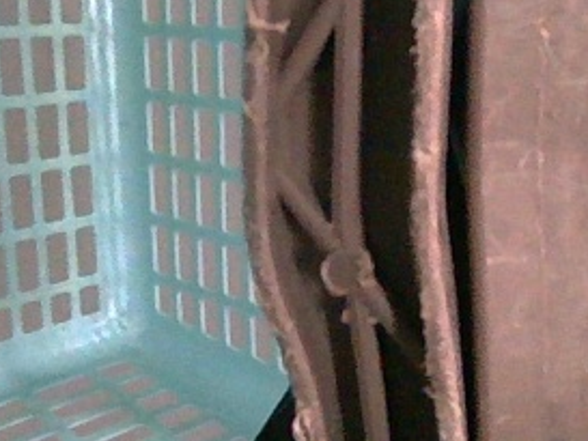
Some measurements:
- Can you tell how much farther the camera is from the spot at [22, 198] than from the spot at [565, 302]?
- ~11.1 inches
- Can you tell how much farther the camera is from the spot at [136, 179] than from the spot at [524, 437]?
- ~12.0 inches
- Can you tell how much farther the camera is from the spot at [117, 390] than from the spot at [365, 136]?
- ~11.3 inches
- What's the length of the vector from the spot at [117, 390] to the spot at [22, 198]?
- ~3.5 inches
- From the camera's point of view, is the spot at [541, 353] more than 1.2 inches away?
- yep
